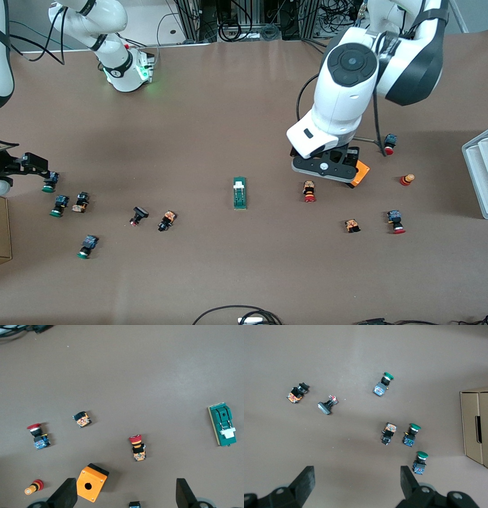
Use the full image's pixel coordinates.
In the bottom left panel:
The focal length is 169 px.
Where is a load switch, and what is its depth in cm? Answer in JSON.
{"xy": [222, 424], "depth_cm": 46.9}
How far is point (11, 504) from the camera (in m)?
0.584
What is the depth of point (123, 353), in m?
0.501
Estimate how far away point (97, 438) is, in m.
0.535
